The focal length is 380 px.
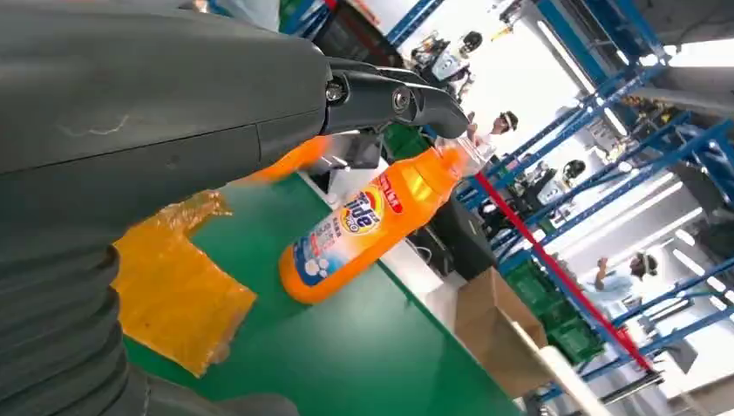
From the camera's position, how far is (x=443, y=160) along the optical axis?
1.420 feet

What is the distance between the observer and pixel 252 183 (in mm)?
610

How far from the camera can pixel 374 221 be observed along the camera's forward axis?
1.424 ft

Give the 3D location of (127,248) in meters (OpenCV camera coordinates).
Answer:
(-0.226, 0.039, 0.356)

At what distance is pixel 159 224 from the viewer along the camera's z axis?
0.398 metres

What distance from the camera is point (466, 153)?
436 mm

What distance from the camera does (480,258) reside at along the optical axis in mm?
1029

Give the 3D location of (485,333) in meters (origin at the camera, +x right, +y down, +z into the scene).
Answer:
(0.251, 0.267, 0.790)

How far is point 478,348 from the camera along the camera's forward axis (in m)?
0.800

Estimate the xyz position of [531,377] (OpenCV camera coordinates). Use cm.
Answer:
(34.6, 35.6, 77.6)

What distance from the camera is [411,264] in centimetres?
79.2

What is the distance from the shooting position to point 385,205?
43.0 cm
